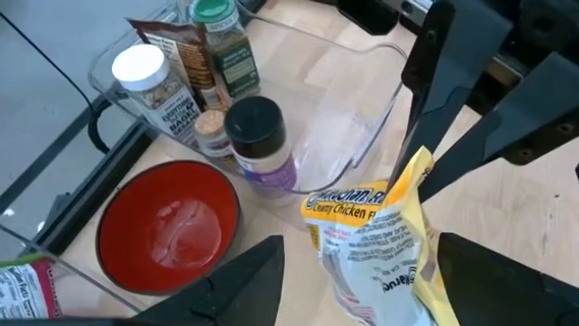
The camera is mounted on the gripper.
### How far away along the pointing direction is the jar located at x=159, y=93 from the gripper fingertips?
208 mm

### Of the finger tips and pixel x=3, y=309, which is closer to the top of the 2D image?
the finger tips

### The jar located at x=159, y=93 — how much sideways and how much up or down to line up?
163 mm to the left, 34 mm up

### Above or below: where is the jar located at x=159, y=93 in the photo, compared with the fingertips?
above

